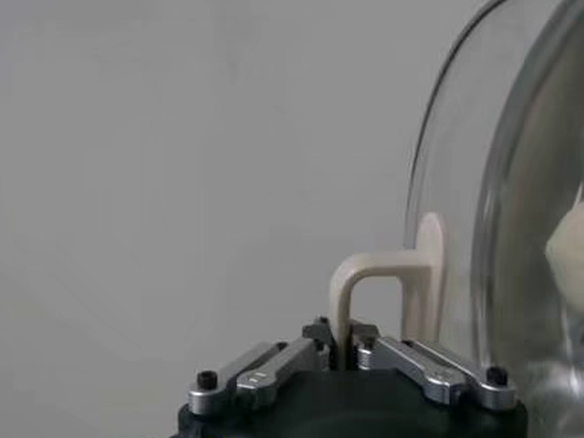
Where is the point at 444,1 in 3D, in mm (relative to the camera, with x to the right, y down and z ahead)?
(172, -244, 484)

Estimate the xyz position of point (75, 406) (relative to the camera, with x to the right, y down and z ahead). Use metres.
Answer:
(-0.278, 0.241, 0.569)

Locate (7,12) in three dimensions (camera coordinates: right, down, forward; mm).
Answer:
(-332, -240, 528)

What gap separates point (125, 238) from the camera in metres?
0.542

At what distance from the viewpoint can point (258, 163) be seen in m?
0.520

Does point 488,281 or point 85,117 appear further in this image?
point 85,117

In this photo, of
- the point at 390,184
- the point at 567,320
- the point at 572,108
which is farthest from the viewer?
the point at 390,184

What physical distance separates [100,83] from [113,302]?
0.868ft

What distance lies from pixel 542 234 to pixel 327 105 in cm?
28.3

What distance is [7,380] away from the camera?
57.3 cm

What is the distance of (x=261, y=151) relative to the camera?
51.9cm

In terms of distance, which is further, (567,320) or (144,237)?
(144,237)

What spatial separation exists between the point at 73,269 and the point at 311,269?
0.295 m

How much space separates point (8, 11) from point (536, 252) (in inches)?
24.22

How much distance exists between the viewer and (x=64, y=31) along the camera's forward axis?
0.524m

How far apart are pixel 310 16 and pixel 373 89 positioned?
4.27 inches

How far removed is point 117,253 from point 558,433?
0.484m

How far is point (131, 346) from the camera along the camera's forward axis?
1.821 ft

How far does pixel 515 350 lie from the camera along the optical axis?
31.5 centimetres

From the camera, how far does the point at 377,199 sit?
51.3 centimetres

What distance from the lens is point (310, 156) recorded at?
20.24 inches

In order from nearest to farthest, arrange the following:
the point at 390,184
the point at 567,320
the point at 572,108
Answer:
the point at 572,108
the point at 567,320
the point at 390,184
